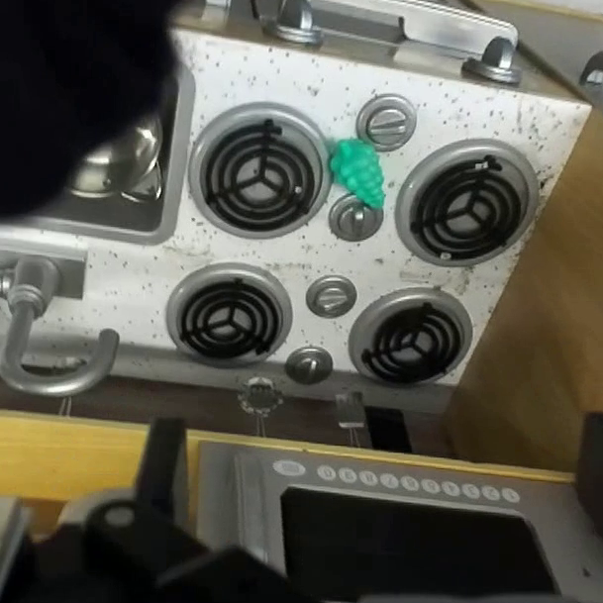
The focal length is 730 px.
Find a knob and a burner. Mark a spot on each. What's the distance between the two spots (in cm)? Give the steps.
Knob: at (356, 224), depth ≈ 70.3 cm
Burner: at (262, 182), depth ≈ 67.8 cm
Gap across the image ≈ 9.7 cm
Depth gap = 70.3 − 67.8 = 2.5 cm
Distance = √(gap across the image² + depth gap²) = √(9.7² + 2.5²) = 10.0 cm
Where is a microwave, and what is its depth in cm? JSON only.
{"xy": [409, 535], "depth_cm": 53.0}
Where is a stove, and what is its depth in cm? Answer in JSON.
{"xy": [301, 255], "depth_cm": 73.3}
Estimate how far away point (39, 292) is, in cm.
71.3
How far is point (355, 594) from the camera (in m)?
0.486
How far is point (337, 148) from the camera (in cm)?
65.6
